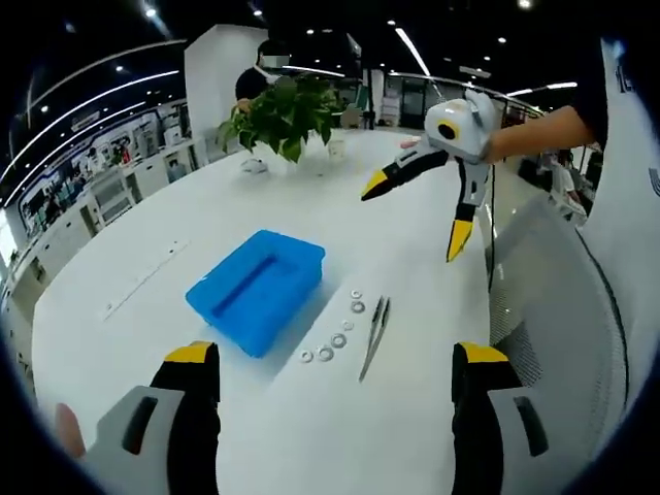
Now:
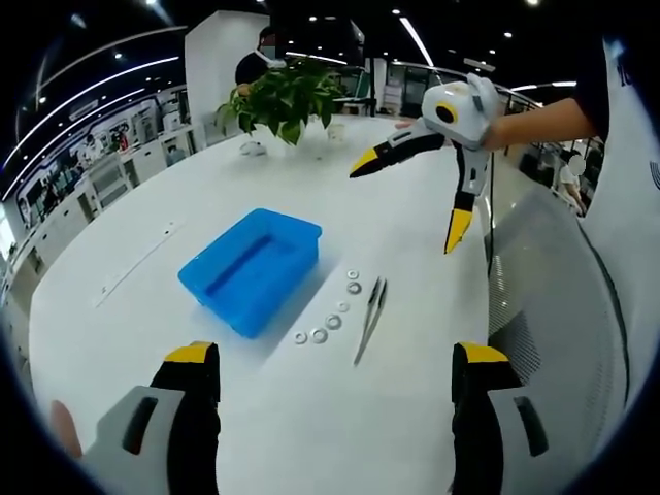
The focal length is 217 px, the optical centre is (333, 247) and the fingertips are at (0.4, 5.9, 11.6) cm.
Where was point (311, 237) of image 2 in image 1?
[315, 258]
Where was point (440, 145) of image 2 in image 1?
[444, 162]
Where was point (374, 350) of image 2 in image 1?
[378, 365]
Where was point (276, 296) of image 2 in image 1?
[282, 316]
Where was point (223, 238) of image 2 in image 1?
[228, 260]
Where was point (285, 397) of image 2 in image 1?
[292, 413]
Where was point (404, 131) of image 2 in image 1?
[410, 151]
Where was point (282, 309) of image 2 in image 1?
[287, 329]
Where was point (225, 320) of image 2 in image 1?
[233, 339]
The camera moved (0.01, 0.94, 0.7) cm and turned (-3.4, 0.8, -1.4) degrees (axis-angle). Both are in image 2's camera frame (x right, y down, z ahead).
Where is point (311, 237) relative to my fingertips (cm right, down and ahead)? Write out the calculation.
Same point in image 1: (315, 258)
Lens distortion: small
Without the rotation = (315, 258) rotated by (3.4, -0.8, 1.4) degrees = (312, 245)
Shift in y = 245 − 237 = 8 px, too small to triangulate
Depth ≈ 29.5 cm
Right of the camera = (x − centre x) × depth / focal length = (311 − 333) × 29.5 / 217 = -3.0 cm
Down from the camera = (y − centre y) × depth / focal length = (237 − 247) × 29.5 / 217 = -1.4 cm
From the fingertips = (right, down, depth) − fingertips = (-3.0, -1.4, 29.5) − (0.4, 5.9, 11.6) = (-3.4, -7.3, 17.9) cm
Would closing now pinch that exact spot? no
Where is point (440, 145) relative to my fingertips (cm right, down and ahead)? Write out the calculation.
Same point in image 1: (444, 162)
Lens distortion: too large to triangulate
Depth ≈ 22.5 cm
Right of the camera ≈ 13.3 cm
Down from the camera ≈ -12.7 cm
From the fingertips = (right, down, depth) − fingertips = (13.3, -12.7, 22.5) − (0.4, 5.9, 11.6) = (12.9, -18.6, 10.9) cm
Would closing now pinch that exact spot? no
